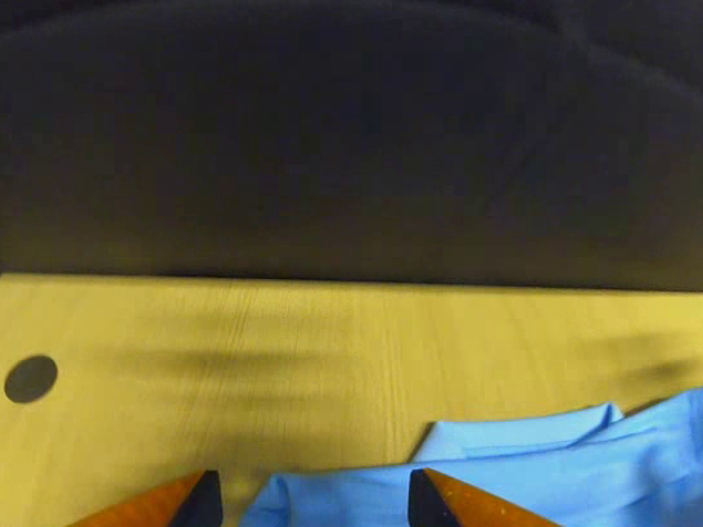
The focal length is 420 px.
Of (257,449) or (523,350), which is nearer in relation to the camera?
(257,449)

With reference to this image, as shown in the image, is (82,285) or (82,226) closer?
(82,226)

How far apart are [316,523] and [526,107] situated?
0.942ft

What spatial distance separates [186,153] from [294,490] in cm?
23.6

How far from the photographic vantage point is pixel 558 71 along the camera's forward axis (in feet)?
0.553

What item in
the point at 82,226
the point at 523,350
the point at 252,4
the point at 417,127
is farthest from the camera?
the point at 523,350

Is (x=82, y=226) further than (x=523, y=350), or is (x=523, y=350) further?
(x=523, y=350)

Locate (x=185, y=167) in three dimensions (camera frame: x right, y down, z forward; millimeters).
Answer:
(-98, -67, 227)

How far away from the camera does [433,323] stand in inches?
13.56

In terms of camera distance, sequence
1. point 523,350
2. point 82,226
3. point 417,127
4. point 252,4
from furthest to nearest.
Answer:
1. point 523,350
2. point 82,226
3. point 417,127
4. point 252,4

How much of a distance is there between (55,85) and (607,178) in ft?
1.115

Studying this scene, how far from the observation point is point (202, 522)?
97 millimetres

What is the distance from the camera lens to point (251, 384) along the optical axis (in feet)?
0.930

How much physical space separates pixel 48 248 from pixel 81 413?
0.168m

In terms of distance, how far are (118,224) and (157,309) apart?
4.20 inches

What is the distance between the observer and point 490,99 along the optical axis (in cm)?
18.8

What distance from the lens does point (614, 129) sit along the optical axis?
0.203 m

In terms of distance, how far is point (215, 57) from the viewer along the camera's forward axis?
160 millimetres

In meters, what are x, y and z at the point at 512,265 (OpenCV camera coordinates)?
(0.139, 0.000, 0.337)

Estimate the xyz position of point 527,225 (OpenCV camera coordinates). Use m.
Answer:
(0.132, -0.034, 0.288)

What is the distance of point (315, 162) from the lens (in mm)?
230

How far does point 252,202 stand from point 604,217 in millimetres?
262

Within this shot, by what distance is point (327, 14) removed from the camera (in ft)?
0.471
